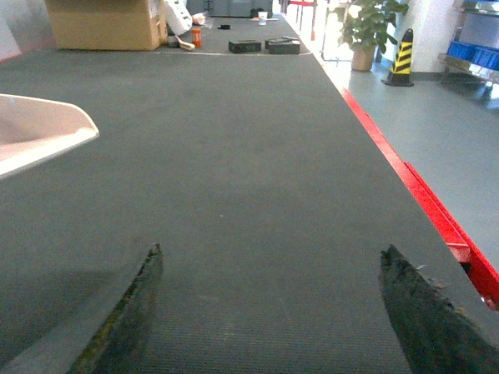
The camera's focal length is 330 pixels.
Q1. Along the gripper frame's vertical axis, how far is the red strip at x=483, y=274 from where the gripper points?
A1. The gripper's vertical error to the red strip at x=483, y=274, expressed in its own frame, is 217 mm down.

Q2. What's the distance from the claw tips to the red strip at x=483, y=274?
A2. The fingertips are 402 mm from the red strip at x=483, y=274.

